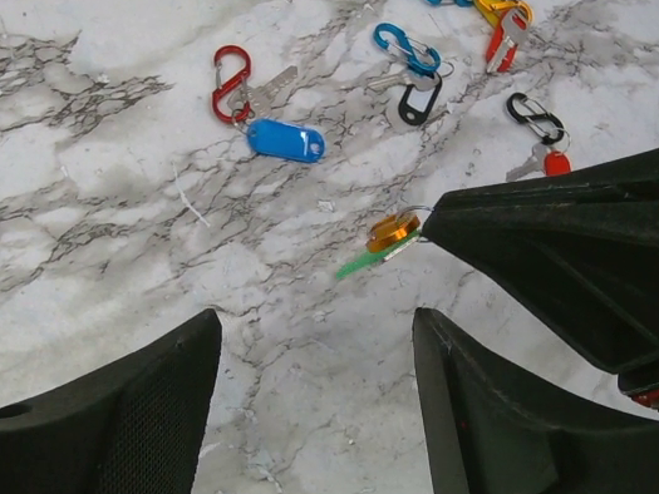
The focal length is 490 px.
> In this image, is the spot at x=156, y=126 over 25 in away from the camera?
no
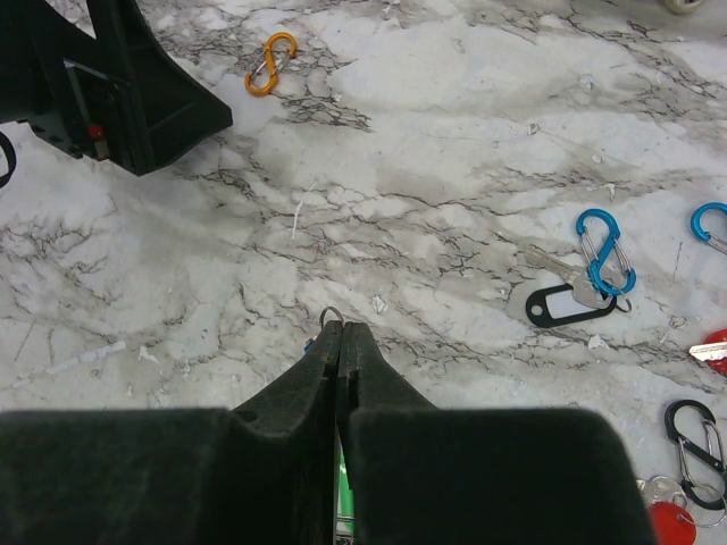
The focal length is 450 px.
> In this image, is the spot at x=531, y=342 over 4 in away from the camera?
yes
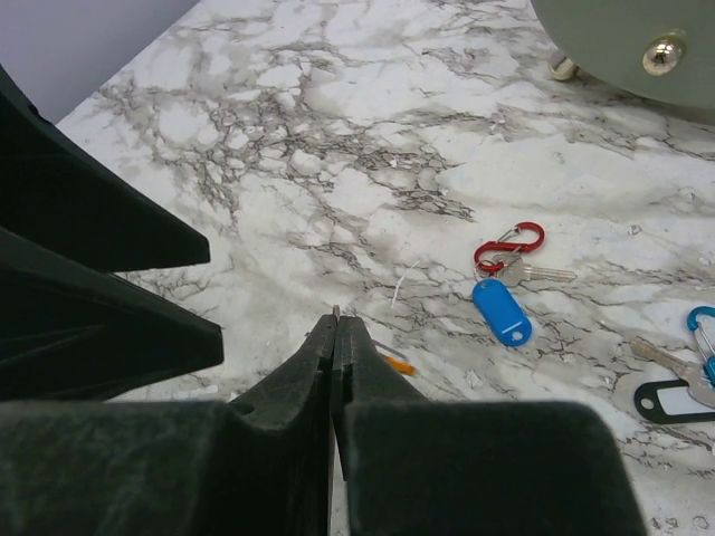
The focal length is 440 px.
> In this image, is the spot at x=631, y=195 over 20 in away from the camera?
no
